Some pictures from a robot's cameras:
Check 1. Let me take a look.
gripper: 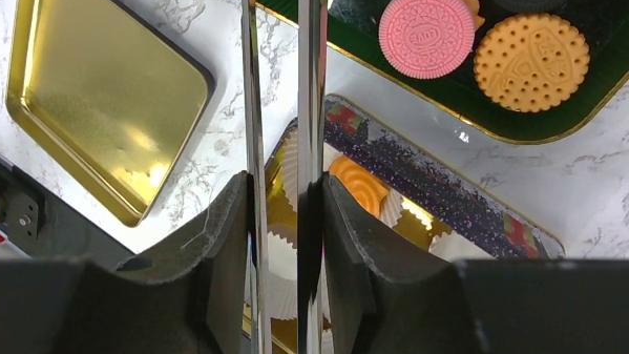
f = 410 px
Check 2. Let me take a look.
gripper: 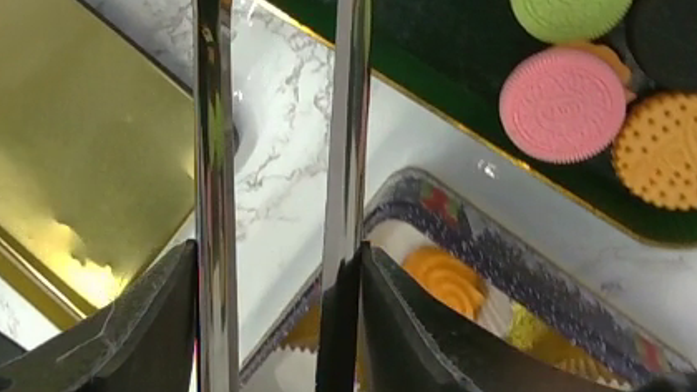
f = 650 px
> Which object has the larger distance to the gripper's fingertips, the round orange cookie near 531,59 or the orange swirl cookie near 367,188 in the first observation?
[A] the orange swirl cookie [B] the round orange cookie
[B] the round orange cookie
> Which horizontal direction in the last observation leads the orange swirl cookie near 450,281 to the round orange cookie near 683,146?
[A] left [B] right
[B] right
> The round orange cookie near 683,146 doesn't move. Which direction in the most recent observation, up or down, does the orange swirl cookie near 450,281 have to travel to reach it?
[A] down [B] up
[B] up
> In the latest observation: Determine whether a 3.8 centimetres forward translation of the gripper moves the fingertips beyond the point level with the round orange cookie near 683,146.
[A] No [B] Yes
[A] No
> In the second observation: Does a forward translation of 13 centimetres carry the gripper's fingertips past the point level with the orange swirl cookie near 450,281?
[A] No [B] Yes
[B] Yes
